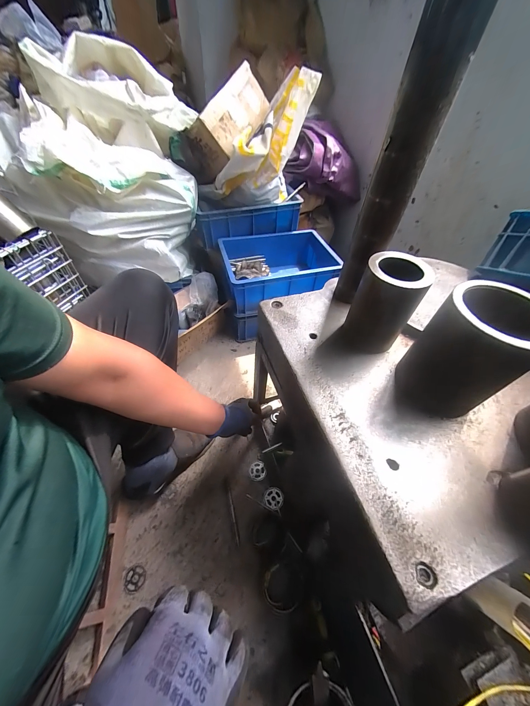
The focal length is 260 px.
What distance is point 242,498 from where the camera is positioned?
67.5cm

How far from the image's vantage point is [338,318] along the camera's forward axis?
479mm

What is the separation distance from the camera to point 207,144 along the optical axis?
823 millimetres

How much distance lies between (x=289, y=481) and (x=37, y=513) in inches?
22.31

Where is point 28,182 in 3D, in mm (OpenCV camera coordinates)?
(-674, -487, 732)

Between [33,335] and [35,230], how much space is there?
0.703 meters

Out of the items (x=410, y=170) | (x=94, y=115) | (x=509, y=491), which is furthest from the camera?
(x=94, y=115)

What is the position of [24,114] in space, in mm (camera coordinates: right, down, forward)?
(-642, -636, 684)

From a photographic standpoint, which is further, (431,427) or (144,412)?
(144,412)

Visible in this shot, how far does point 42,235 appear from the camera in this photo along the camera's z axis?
2.383 feet

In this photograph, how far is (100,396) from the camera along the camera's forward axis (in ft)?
1.153

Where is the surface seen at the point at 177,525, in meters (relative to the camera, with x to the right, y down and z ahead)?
(-0.216, 0.426, 0.634)

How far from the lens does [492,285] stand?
0.317 metres

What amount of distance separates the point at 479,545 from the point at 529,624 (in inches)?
4.93

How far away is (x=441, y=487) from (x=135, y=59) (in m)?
1.330

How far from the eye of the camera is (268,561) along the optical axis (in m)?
0.580

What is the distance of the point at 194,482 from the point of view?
2.290ft

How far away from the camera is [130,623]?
0.760ft

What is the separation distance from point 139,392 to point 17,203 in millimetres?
757

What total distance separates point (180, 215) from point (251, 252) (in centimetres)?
28.8

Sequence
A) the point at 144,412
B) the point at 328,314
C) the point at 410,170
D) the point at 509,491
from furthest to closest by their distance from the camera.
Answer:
the point at 328,314, the point at 144,412, the point at 410,170, the point at 509,491

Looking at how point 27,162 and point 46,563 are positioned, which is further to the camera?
point 27,162

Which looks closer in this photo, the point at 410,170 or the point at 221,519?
the point at 410,170
